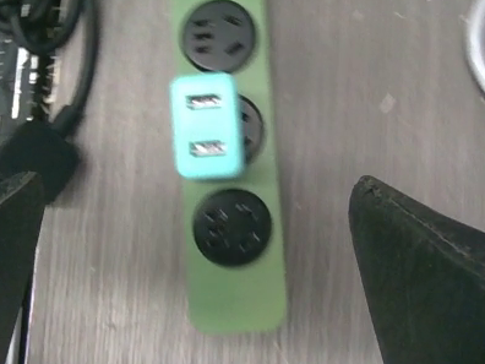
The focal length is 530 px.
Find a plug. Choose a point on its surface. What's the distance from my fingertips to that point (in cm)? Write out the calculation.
Where the fingertips would meet: pixel (191, 187), depth ≈ 14.9 cm
Plug: pixel (206, 125), depth ≈ 20.0 cm
Ahead = object depth - fingertip depth = 20.0 - 14.9 = 5.1 cm
Right of the fingertips ≈ 0.5 cm
Down from the fingertips ≈ -1.7 cm
Total distance = sqrt(ahead^2 + right^2 + down^2) = sqrt(5.1^2 + 0.5^2 + (-1.7)^2) = 5.4 cm
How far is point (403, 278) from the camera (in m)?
0.11
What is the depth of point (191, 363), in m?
0.27
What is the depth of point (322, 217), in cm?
27.2
